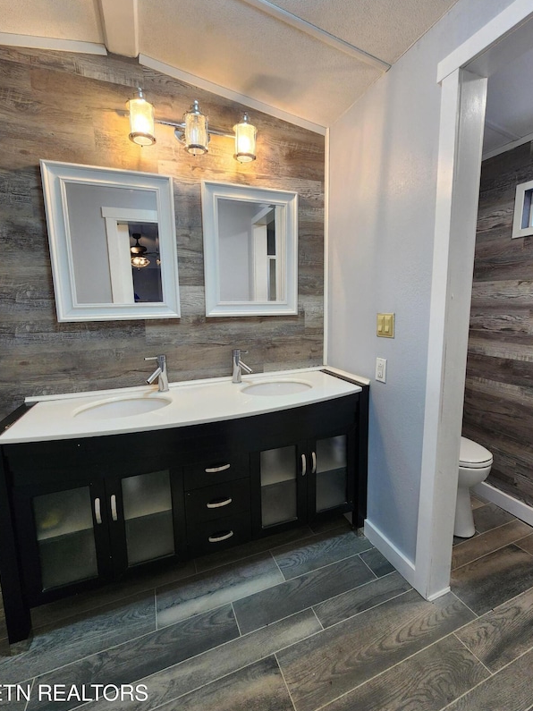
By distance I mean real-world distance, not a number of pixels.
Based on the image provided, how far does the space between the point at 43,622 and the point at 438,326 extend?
198cm

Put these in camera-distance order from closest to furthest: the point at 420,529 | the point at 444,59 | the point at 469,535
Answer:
the point at 444,59, the point at 420,529, the point at 469,535

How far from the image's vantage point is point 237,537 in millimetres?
1465

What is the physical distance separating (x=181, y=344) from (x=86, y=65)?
133cm

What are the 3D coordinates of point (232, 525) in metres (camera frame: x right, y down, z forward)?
(-0.15, 0.76, 1.45)

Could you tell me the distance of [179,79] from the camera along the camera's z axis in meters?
1.52

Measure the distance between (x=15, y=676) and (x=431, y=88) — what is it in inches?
102

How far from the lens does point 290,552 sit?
1.64 m

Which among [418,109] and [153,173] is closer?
[418,109]

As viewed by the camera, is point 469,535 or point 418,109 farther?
point 469,535

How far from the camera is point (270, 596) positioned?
1.41 m

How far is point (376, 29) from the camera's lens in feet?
3.86

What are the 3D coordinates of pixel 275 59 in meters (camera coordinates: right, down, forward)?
(0.04, -1.33, 1.37)

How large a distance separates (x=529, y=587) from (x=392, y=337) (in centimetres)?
126

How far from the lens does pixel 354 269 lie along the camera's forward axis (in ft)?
5.48

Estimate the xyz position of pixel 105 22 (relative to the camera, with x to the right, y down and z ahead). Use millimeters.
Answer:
(-646, -1342, 1244)

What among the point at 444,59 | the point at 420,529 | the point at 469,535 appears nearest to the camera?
the point at 444,59

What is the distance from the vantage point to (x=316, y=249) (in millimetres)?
1879

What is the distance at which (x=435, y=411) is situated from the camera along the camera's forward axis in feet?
4.07

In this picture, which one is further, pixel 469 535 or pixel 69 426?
pixel 469 535

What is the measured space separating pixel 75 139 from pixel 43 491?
1488mm

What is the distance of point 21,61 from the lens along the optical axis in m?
1.32

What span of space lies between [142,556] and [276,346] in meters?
1.20
